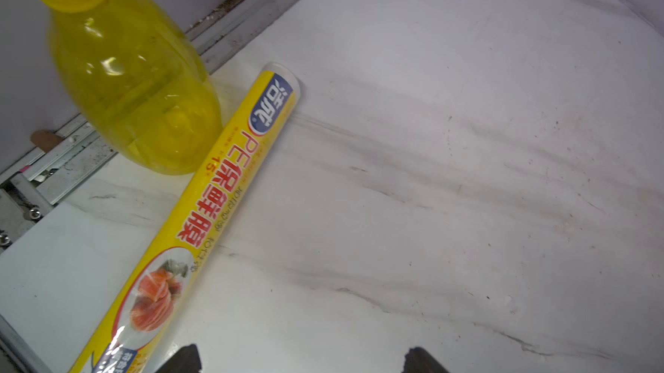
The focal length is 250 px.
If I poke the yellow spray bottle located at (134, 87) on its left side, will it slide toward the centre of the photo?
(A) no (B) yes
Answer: B
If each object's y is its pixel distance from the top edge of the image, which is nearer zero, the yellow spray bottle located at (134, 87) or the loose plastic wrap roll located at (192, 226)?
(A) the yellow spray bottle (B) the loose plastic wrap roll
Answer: A
